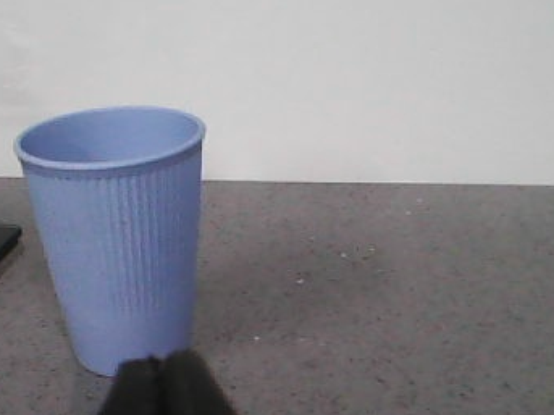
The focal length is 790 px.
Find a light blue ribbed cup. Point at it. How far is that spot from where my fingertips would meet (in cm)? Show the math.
Where the fingertips would meet: at (169, 414), depth ~ 11.7 cm
Light blue ribbed cup: at (113, 175), depth ~ 30.5 cm
Ahead = object depth - fingertip depth = 30.5 - 11.7 = 18.8 cm
Right of the fingertips ~ -2.0 cm
Down from the fingertips ~ -4.1 cm
Distance = sqrt(ahead**2 + right**2 + down**2) = sqrt(18.8**2 + (-2.0)**2 + (-4.1)**2) = 19.3 cm
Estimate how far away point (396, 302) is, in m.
0.404
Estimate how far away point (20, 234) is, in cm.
50.4
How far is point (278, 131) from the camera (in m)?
0.561
